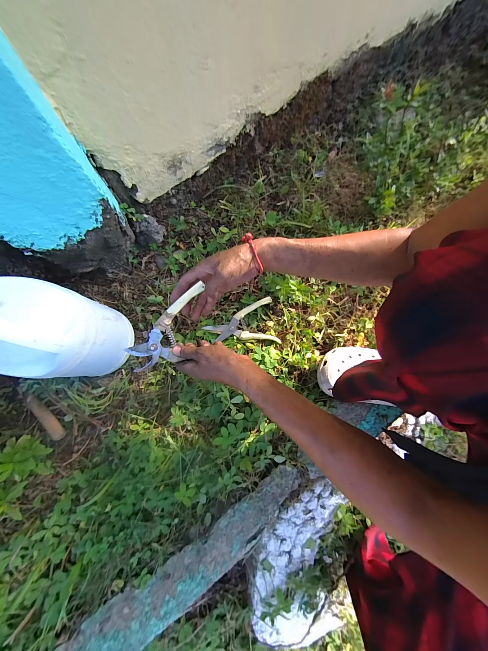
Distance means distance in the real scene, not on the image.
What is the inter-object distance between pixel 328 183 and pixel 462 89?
60.1 centimetres

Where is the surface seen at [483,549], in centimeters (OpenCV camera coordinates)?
(16.6, 15.5, 16.3)

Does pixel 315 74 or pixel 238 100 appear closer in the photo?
pixel 238 100

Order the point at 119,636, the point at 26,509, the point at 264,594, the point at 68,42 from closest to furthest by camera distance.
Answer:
the point at 68,42, the point at 119,636, the point at 26,509, the point at 264,594

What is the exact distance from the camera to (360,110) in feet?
2.18

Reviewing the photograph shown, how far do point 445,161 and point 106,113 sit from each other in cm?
76.3

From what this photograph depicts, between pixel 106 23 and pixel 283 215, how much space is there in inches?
17.74

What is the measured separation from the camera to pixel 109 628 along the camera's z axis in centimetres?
38.9

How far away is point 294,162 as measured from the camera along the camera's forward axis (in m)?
0.63

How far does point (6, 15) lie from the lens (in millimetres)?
229

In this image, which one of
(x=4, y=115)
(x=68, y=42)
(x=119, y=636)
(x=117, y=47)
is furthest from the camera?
(x=119, y=636)

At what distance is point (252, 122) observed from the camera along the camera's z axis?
52.1cm

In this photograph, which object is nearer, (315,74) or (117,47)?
(117,47)

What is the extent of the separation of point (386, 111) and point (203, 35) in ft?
1.07

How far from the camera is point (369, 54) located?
580mm

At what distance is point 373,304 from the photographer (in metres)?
0.56

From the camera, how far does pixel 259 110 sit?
0.51 meters

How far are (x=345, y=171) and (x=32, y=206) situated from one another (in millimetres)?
730

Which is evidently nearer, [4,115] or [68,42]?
[4,115]

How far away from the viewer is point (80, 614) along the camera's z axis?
0.39 m

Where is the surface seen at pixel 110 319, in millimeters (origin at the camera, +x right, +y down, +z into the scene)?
(-253, -11, 445)

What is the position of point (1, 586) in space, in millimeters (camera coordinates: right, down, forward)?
(-432, 465, 420)

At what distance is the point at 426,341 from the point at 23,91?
16.22 inches
